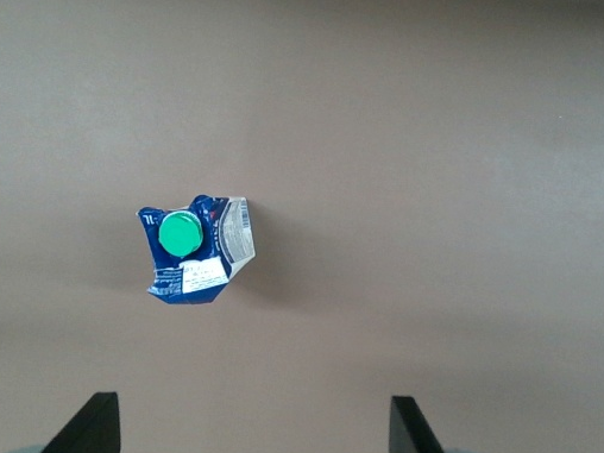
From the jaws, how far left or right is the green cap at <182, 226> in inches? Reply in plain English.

Probably 2.7 in to the left.

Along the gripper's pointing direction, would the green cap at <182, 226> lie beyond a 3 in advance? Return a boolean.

True

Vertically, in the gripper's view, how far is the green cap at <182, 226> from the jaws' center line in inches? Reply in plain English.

1.9 in up relative to the gripper axis.

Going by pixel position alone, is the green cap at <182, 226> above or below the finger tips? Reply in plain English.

In the image, the green cap at <182, 226> is above the finger tips.

